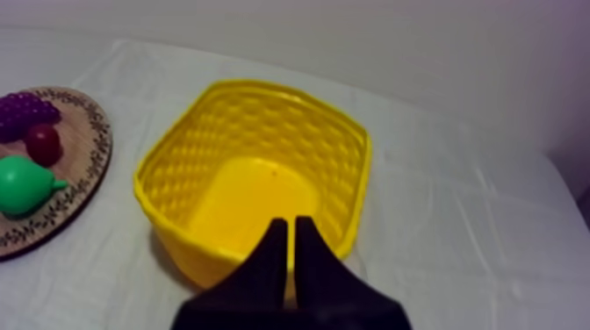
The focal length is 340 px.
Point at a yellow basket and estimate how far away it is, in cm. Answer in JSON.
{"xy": [261, 157], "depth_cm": 42.6}
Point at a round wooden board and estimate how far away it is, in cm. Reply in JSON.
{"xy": [82, 127], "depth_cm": 38.2}
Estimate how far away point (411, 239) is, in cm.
40.4
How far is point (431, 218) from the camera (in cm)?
43.8
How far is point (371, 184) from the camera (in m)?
0.457
